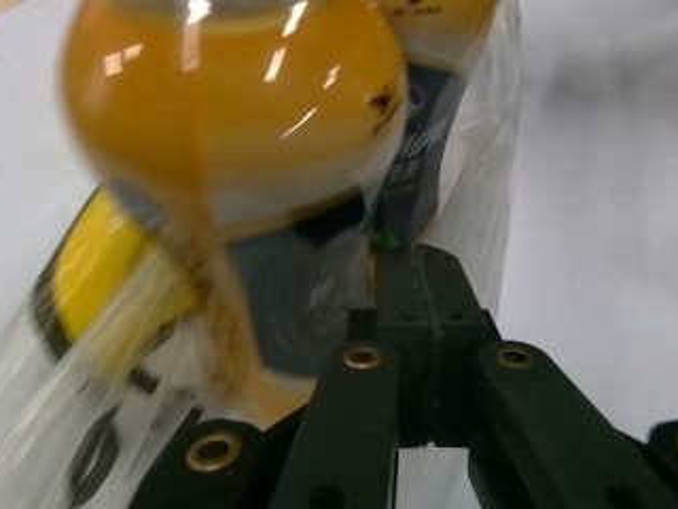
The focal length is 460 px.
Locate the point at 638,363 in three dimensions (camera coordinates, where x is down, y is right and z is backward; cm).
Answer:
(4.5, 12.3, -18.0)

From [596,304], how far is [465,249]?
0.205 ft

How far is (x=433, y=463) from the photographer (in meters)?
0.16

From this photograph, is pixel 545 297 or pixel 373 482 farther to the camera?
pixel 545 297

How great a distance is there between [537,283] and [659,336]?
0.179 ft

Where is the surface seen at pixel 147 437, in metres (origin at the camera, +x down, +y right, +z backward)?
(0.057, -0.059, -0.146)

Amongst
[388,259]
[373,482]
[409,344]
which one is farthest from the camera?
[388,259]

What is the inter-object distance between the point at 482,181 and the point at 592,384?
0.374 feet

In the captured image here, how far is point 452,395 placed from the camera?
3.04 inches

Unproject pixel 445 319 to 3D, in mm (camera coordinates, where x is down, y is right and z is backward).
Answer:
(11, 19, -79)

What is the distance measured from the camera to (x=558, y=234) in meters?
0.22

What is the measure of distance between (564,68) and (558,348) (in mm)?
221

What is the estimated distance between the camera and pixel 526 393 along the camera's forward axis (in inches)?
2.43

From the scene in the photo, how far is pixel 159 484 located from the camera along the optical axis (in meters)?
0.05

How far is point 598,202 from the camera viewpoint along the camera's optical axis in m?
0.23

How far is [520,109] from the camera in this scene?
0.28m

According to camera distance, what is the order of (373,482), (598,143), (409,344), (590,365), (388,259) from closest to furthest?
1. (373,482)
2. (409,344)
3. (388,259)
4. (590,365)
5. (598,143)

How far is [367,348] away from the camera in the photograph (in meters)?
0.07

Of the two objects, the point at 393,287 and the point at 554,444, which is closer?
the point at 554,444

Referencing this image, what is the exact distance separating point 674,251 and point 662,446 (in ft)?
0.68

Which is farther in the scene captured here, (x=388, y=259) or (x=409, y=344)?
(x=388, y=259)

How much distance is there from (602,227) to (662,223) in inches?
1.31

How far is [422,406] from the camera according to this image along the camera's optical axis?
7.8 cm
